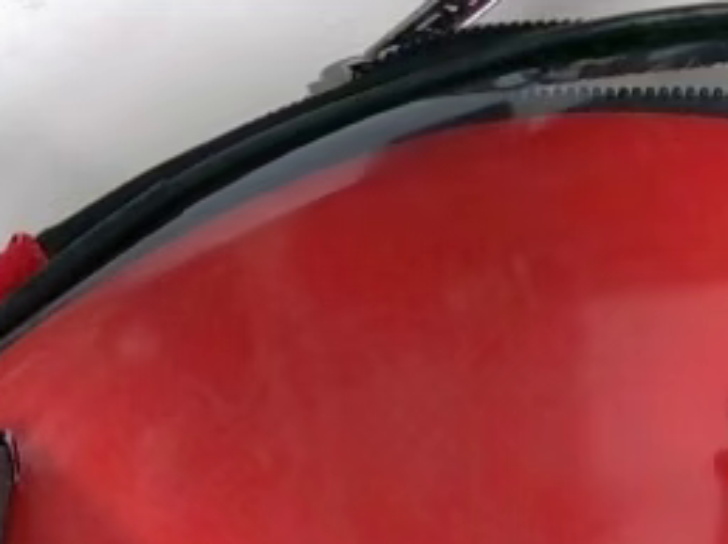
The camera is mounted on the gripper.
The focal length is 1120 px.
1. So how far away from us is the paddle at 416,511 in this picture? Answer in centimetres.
Its depth is about 10.1 cm.
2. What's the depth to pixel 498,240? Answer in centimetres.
Pixel 498,240 sits about 11.9 cm away.
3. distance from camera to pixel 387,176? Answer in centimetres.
That's 12.2 cm.
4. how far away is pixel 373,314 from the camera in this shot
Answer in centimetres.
The camera is 11.3 cm from pixel 373,314.
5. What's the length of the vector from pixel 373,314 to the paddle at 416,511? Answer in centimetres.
Estimated: 2.1 cm.
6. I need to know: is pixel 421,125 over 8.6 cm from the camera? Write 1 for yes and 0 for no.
1
